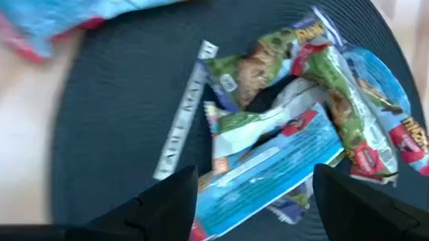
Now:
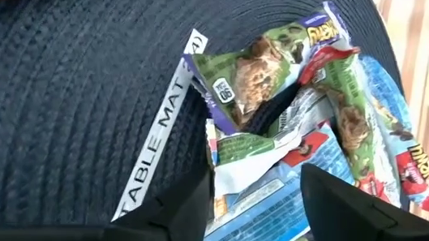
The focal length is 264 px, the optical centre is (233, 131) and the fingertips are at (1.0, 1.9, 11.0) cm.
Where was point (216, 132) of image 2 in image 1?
[215, 111]
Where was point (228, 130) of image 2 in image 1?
[232, 110]
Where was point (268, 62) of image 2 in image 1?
[262, 60]
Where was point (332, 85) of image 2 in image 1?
[315, 73]
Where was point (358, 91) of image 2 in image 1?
[336, 75]
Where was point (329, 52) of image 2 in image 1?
[310, 47]
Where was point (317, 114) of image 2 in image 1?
[309, 97]
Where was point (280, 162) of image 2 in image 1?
[278, 134]
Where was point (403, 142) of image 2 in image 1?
[395, 116]
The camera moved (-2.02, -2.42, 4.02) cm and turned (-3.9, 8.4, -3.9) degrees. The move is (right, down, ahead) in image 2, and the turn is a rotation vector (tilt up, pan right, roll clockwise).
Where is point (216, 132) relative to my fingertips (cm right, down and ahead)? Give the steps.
Match in image 1: (215, 111)
Lens distortion: small
Corrected for the turn = (215, 111) rotated by (3.9, -8.4, 3.9) degrees = (177, 90)
Disparity in y = 90 - 132 = -42 px
Pixels from centre = 90 - 131 = -41 px
Depth = (focal length * move down - pixels from centre * move ahead) / disparity = (264 * (-2.42) - (-41) * 4.02) / (-42) = (-638.88 - (-164.82)) / (-42) = -474.06 / (-42) = 11.3 cm
Right of the camera = (x - centre x) * depth / focal length = (216 - 233) * 11.3 / 264 = -0.7 cm
Down from the camera = (y - centre y) * depth / focal length = (132 - 131) * 11.3 / 264 = 0.0 cm
From the fingertips = (right, down, depth) - fingertips = (-0.7, 0.0, 11.3) - (1.0, 1.9, 11.0) = (-1.7, -1.9, 0.3) cm
Between the fingers? maybe
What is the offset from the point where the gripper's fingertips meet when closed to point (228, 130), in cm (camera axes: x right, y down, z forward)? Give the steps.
Match in image 1: (232, 110)
Lens distortion: small
Corrected for the turn = (232, 110) rotated by (3.9, -8.4, 3.9) degrees = (195, 90)
Disparity in y = 90 - 130 = -40 px
Pixels from centre = 90 - 131 = -41 px
Depth = (focal length * move down - pixels from centre * move ahead) / disparity = (264 * (-2.42) - (-41) * 4.02) / (-40) = (-638.88 - (-164.82)) / (-40) = -474.06 / (-40) = 11.9 cm
Right of the camera = (x - centre x) * depth / focal length = (228 - 233) * 11.9 / 264 = -0.2 cm
Down from the camera = (y - centre y) * depth / focal length = (130 - 131) * 11.9 / 264 = 0.0 cm
From the fingertips = (right, down, depth) - fingertips = (-0.2, 0.0, 11.9) - (1.0, 1.9, 11.0) = (-1.2, -1.9, 0.9) cm
Between the fingers? maybe
